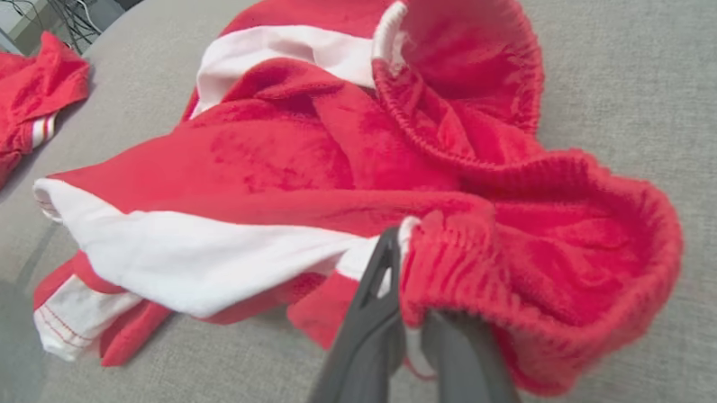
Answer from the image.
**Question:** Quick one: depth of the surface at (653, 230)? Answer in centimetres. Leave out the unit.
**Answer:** 9.8

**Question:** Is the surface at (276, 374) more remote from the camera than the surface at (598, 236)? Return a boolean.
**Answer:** true

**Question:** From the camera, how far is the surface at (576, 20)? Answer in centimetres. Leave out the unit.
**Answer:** 19.2

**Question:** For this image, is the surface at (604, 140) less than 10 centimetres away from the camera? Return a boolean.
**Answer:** false

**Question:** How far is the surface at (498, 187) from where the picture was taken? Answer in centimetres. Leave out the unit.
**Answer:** 13.2

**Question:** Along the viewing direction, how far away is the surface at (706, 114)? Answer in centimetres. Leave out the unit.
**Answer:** 14.1

